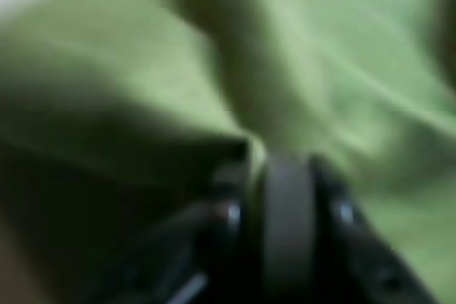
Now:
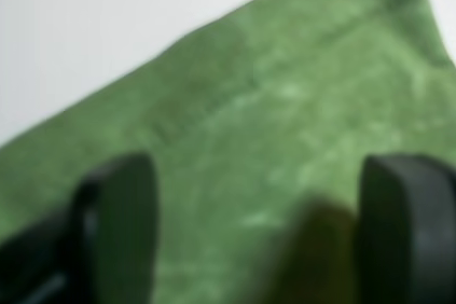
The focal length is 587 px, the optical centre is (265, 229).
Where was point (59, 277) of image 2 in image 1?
on the gripper
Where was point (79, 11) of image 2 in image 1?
out of view
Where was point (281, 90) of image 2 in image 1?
out of view
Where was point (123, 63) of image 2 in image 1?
out of view
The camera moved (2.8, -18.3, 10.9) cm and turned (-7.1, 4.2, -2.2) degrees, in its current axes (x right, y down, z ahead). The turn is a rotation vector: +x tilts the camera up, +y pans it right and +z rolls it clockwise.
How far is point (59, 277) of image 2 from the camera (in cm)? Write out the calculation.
Same point in image 1: it moves with the camera, so can't triangulate
Estimated depth ≈ 8.3 cm
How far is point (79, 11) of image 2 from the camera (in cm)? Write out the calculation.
Same point in image 1: out of view, so can't triangulate
Estimated depth ≈ 13.4 cm
